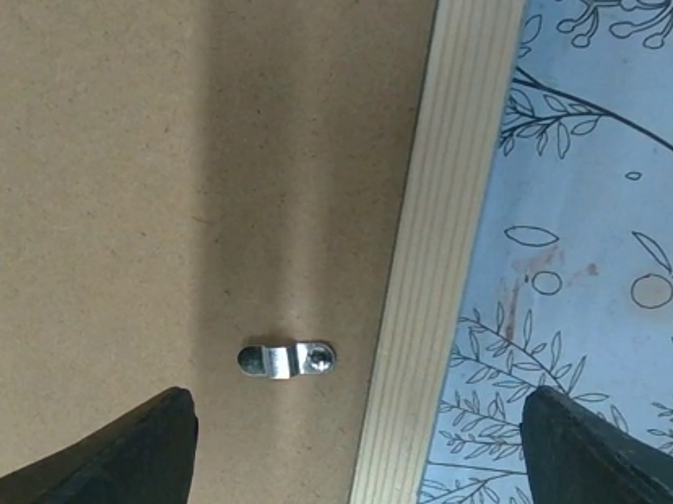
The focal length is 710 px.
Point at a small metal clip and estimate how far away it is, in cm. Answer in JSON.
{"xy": [299, 358], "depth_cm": 16.5}
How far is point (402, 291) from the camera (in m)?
0.15
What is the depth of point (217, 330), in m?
0.17
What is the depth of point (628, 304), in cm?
15.5
